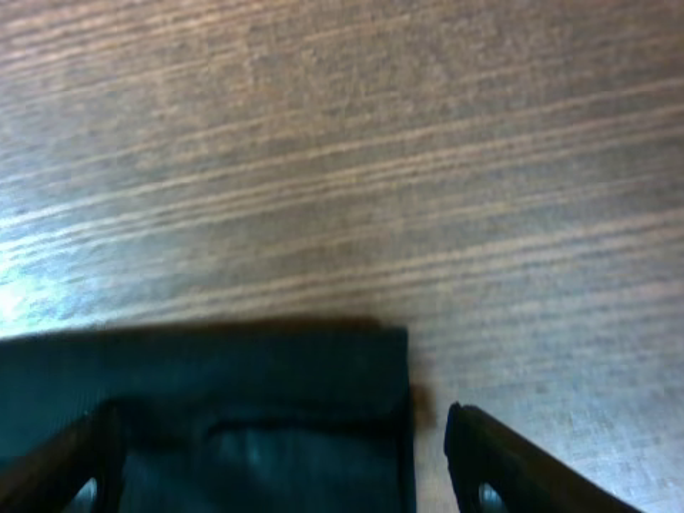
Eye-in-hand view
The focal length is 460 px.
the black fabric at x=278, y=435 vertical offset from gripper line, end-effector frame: down 0.4 inches
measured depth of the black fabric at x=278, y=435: 4.2 inches
